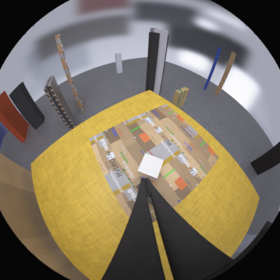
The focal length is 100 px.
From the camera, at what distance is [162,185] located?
0.803ft

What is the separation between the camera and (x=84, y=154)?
28.8 centimetres

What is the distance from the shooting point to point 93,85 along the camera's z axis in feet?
6.618

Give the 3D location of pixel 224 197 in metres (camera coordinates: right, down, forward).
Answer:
(0.294, 0.201, 0.205)

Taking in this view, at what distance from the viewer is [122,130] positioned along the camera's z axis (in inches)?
13.45

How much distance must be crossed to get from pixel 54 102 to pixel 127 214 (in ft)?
3.707

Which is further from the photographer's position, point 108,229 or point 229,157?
point 229,157

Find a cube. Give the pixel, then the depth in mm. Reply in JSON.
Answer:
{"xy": [150, 167], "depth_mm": 224}

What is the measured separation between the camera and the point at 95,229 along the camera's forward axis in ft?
0.546

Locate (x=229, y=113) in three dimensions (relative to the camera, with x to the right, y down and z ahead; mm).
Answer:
(2254, -659, 1642)

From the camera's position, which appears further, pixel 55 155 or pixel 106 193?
pixel 55 155

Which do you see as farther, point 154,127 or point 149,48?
point 149,48

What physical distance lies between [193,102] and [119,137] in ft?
6.402

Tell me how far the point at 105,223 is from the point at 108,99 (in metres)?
1.796

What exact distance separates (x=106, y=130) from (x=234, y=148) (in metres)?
1.952

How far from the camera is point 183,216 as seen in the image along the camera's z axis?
0.192m

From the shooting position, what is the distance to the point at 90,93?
1.793 metres

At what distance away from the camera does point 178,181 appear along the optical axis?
0.250 m
